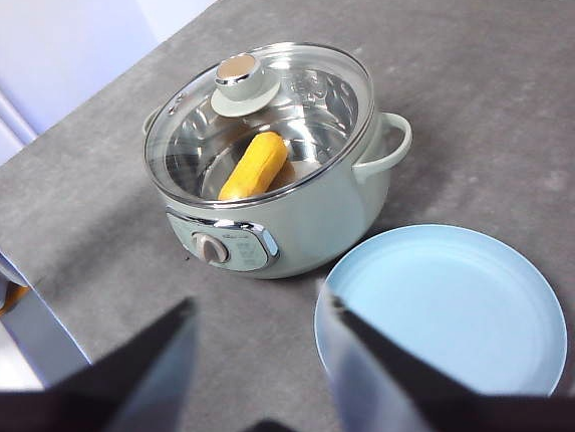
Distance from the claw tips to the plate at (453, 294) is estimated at 334 mm.
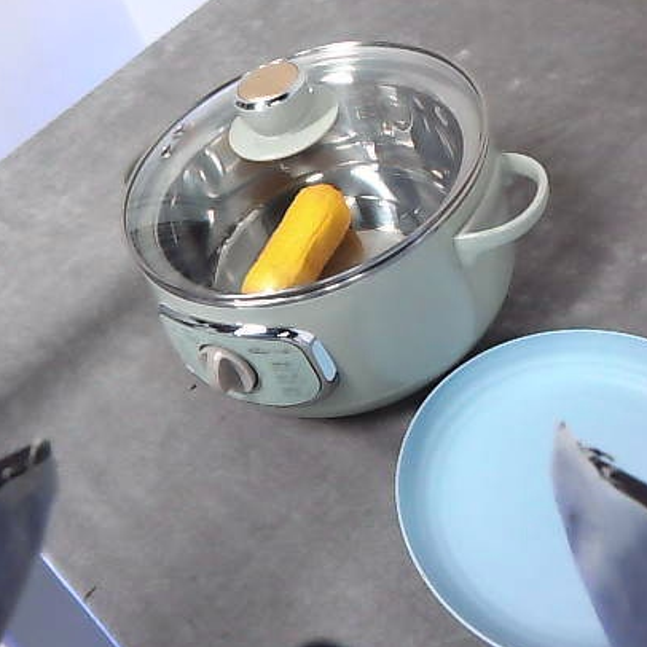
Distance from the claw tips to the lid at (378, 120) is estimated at 427 mm.
